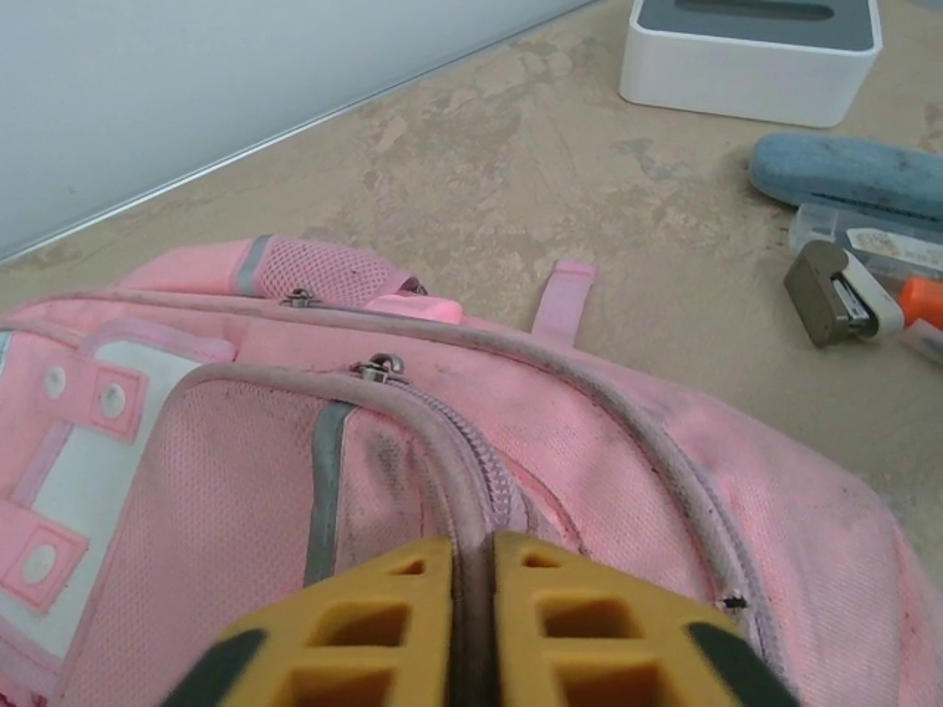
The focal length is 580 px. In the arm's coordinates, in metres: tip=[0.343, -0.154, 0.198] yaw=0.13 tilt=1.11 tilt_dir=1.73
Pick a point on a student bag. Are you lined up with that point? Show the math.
Student bag: at (221, 501)
Spot straight below the gripper: (470, 559)
Offset right in the image ~ -0.058 m
Offset up in the image ~ 0.021 m
Image right, in the arm's axes = (cos(yaw), sin(yaw)) = (cos(0.13), sin(0.13)) = (0.992, 0.130)
Image up, in the arm's axes = (-sin(yaw), cos(yaw)) = (-0.130, 0.992)
Move = offset right * image right + offset up * image up = -0.058 * (0.992, 0.130) + 0.021 * (-0.130, 0.992) = (-0.060, 0.013) m
Target = tip + move = (0.343, -0.154) + (-0.060, 0.013) = (0.283, -0.141) m
Distance to move = sqrt((-0.060)**2 + 0.013**2) = 0.061 m
Lined up (within 0.02 m)? 0.061 >= 0.02, so no
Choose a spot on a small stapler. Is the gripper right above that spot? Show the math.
Small stapler: at (837, 292)
Spot straight below the gripper: (470, 559)
Offset right in the image ~ 0.203 m
Offset up in the image ~ 0.197 m
Image right, in the arm's axes = (cos(yaw), sin(yaw)) = (cos(0.13), sin(0.13)) = (0.992, 0.130)
Image up, in the arm's axes = (-sin(yaw), cos(yaw)) = (-0.130, 0.992)
Move = offset right * image right + offset up * image up = 0.203 * (0.992, 0.130) + 0.197 * (-0.130, 0.992) = (0.176, 0.222) m
Target = tip + move = (0.343, -0.154) + (0.176, 0.222) = (0.519, 0.068) m
Distance to move = sqrt(0.176**2 + 0.222**2) = 0.283 m
Lined up (within 0.02 m)? 0.283 >= 0.02, so no
